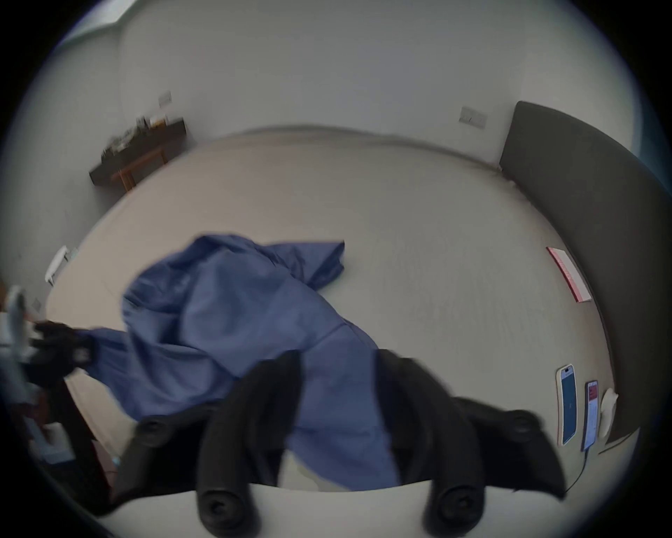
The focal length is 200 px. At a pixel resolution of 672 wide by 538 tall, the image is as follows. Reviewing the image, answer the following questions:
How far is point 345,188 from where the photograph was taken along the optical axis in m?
0.48

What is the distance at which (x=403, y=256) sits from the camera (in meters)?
0.33

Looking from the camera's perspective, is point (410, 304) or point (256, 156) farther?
point (256, 156)

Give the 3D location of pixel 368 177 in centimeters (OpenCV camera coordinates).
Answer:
(9.5, -26.3, 53.0)

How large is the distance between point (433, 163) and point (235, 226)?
0.77m

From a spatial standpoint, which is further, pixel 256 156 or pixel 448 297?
pixel 256 156

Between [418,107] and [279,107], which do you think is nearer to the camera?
[418,107]

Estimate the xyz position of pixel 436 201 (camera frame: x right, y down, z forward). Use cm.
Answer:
(26.7, -17.9, 46.5)

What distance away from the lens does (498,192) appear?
584mm

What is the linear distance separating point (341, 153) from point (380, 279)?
0.59m

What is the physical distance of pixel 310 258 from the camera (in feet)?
0.83

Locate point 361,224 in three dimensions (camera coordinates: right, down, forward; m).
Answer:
(0.050, -0.088, 0.382)

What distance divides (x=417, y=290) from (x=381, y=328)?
3.47 inches

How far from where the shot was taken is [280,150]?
0.71m

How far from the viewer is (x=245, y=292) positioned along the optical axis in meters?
0.18

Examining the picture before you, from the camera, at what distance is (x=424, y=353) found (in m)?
0.22

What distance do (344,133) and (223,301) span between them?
42.38 inches

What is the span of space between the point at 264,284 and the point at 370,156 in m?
0.67

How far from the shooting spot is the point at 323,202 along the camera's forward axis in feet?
1.41

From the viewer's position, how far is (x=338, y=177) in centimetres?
52.5

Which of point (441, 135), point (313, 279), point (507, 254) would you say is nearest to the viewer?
point (313, 279)

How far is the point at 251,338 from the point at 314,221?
0.27 meters

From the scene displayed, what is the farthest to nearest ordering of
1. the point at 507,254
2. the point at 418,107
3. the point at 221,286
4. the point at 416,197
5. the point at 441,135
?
the point at 441,135
the point at 418,107
the point at 416,197
the point at 507,254
the point at 221,286
